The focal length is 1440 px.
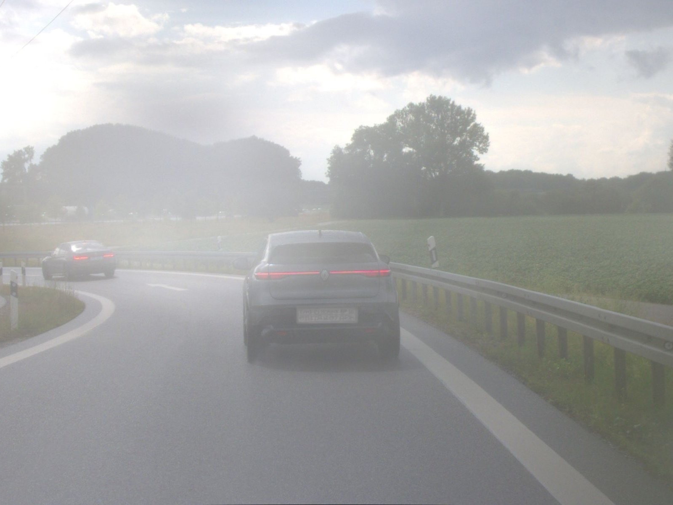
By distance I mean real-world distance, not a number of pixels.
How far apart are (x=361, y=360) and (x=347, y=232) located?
1.36 metres

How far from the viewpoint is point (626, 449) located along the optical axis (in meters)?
10.4

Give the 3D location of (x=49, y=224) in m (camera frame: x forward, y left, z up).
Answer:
(25.12, 5.01, 0.48)

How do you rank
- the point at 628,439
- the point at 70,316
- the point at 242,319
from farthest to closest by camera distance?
the point at 70,316 → the point at 242,319 → the point at 628,439

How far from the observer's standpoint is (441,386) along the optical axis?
15394 mm

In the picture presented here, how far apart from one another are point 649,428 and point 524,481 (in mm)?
2452

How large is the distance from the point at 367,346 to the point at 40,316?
11.5 m

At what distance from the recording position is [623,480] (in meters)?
8.69

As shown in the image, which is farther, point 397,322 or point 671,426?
point 397,322

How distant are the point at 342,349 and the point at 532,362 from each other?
2.21 m

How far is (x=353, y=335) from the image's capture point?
15388 mm

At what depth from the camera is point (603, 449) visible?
9.71 metres

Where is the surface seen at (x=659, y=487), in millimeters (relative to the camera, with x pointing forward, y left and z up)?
(8484, -1894, -1372)

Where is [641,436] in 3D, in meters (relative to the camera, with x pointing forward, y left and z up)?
(10.47, -2.21, -1.32)

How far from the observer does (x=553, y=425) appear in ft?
35.8

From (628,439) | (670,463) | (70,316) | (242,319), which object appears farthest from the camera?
(70,316)

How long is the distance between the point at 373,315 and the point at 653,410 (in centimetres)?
422

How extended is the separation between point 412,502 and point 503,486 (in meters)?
0.91

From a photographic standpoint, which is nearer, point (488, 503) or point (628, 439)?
point (488, 503)

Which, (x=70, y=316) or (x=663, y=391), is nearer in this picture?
(x=663, y=391)

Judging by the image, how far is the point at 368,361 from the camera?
15451 mm

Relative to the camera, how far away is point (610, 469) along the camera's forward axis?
8.97 metres

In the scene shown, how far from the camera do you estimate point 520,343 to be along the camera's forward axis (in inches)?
733
